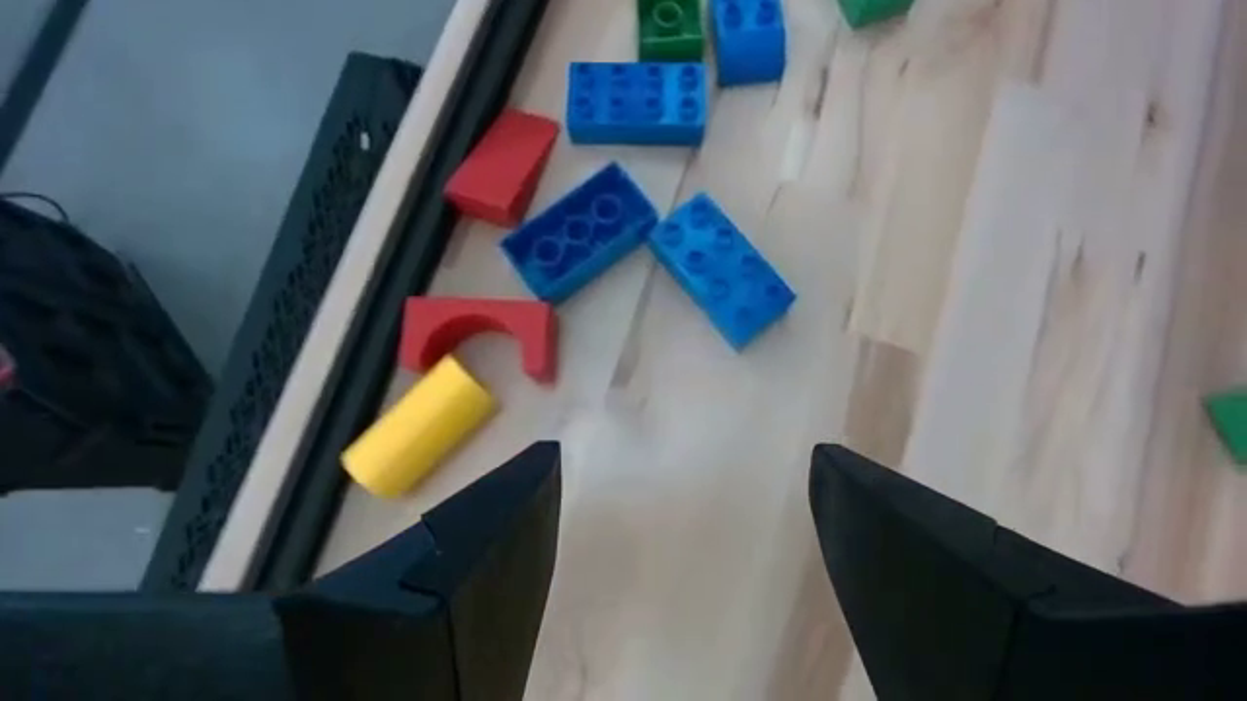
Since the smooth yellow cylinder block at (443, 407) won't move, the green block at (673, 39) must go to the left in the image to meet it.
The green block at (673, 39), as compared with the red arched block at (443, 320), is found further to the right in the image.
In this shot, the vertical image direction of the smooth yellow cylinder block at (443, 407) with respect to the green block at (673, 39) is down.
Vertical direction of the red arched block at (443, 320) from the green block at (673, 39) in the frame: down
